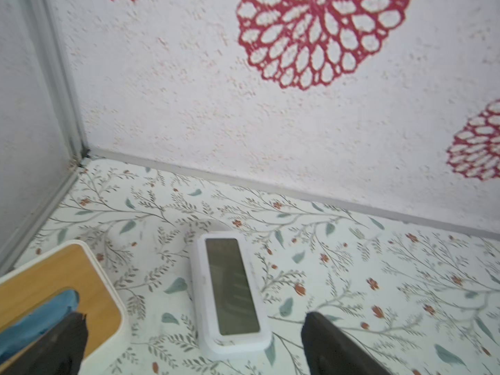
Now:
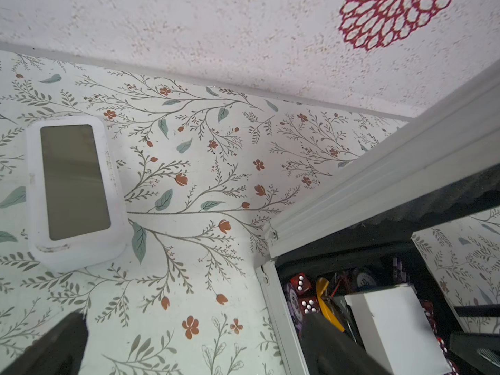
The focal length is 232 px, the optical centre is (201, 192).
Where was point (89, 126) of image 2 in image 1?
[235, 240]
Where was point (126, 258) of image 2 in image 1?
[259, 358]
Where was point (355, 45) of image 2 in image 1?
[467, 175]
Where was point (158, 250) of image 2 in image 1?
[286, 357]
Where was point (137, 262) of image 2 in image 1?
[269, 365]
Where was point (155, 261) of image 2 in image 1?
[284, 368]
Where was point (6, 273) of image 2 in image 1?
[172, 351]
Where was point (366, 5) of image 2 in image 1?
[476, 147]
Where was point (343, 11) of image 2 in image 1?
[450, 151]
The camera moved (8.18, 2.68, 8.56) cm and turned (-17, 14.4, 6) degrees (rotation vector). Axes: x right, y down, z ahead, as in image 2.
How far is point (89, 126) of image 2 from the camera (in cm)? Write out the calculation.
In image 1: (235, 240)
Lens distortion: small
Corrected for the turn = (235, 240) rotated by (17, -14.4, -6) degrees = (177, 169)
Disparity in x = 177 - 89 = 88 px
Pixels from centre = 177 - 201 = -24 px
Depth = (focal length * move right - pixels from centre * move ahead) / disparity = (232 * 8.18 - (-24) * 8.56) / 88 = (1897.76 - (-205.44)) / 88 = 2103.2 / 88 = 23.9 cm
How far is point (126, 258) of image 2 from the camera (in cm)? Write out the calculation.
In image 1: (259, 358)
Lens distortion: small, but non-square pixels can throw off triangulation
Estimated depth ~ 23.1 cm
